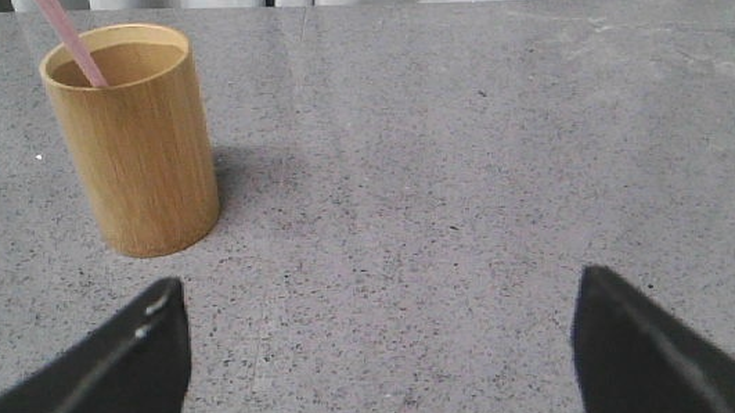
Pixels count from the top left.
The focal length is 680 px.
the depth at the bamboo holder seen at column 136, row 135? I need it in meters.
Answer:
0.386 m.
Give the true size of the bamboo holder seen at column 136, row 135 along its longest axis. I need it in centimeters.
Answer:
14.6 cm.
